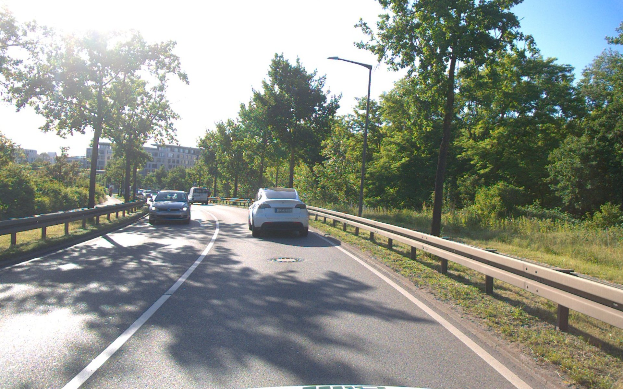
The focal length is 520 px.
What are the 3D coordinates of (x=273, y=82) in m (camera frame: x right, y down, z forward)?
(-2.79, -6.69, 33.89)

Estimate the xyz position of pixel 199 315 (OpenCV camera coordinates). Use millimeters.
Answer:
(-1460, 1479, 6539)

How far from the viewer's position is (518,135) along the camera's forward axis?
1396 inches

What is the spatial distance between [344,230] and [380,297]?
11621 mm

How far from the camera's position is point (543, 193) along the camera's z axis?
3849 centimetres

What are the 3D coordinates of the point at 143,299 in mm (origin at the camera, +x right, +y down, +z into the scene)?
(-2434, 1452, 7377)

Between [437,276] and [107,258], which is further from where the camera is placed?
[107,258]

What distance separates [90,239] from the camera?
16.1 meters

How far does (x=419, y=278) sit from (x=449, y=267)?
1790 millimetres

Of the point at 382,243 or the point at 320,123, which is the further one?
the point at 320,123

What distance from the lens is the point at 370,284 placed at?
8.76 meters

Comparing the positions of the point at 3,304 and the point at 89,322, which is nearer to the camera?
the point at 89,322

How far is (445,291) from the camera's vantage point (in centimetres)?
773

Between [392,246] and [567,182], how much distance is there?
1569 centimetres

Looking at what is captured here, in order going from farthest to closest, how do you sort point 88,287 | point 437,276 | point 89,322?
point 437,276
point 88,287
point 89,322

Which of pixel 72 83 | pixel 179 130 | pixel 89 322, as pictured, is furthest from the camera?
pixel 179 130

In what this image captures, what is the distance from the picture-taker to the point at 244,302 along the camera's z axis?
23.9ft

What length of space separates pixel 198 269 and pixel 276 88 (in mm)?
25056

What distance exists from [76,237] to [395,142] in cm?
3129

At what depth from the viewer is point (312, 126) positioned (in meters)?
35.7

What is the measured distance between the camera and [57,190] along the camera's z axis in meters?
28.9

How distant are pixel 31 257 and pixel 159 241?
4.27 meters

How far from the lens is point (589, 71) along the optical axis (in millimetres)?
35446
